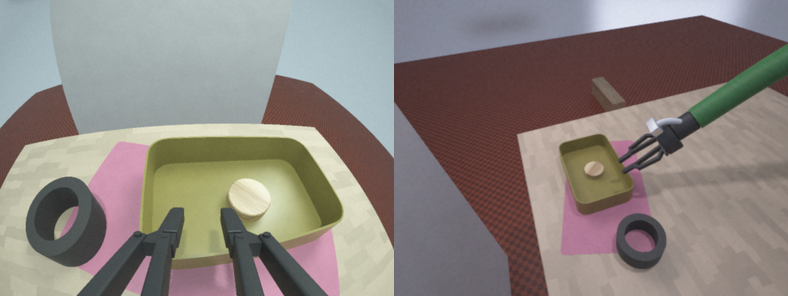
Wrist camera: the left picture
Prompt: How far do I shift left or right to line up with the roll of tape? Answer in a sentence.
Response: Lining my fingers up with the roll of tape takes a sideways move of 129 mm left.

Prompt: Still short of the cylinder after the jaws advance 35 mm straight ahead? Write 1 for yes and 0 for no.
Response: 1

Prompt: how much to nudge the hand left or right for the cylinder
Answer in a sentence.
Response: The lateral offset of the cylinder from the gripper fingertips is 60 mm right.

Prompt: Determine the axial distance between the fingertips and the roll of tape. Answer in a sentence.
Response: The roll of tape lies ahead of the gripper tips, along the gripper axis, by 9 mm.

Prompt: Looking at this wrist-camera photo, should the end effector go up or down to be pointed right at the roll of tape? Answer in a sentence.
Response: Aiming the end effector at the roll of tape requires, in the camera image, a move down.

